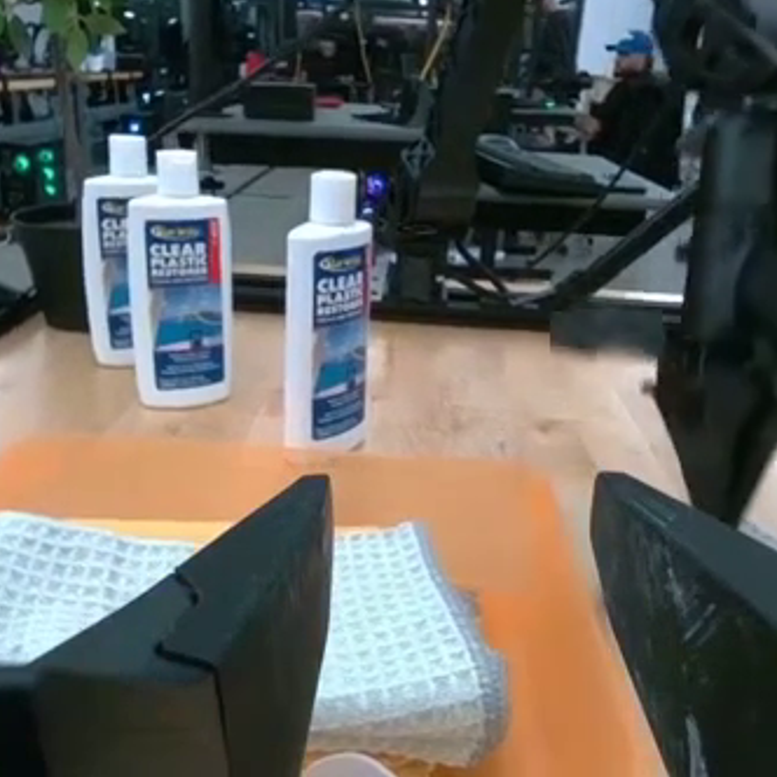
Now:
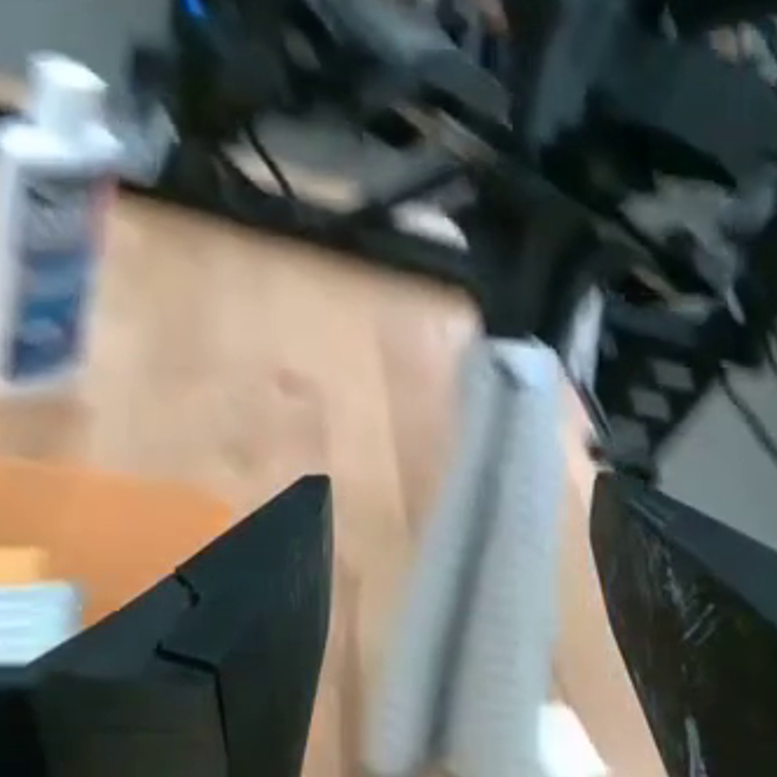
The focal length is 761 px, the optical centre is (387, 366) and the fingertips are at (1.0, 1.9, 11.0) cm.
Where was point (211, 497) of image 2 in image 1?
[538, 480]
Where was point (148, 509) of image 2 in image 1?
[475, 494]
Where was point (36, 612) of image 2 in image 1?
[394, 554]
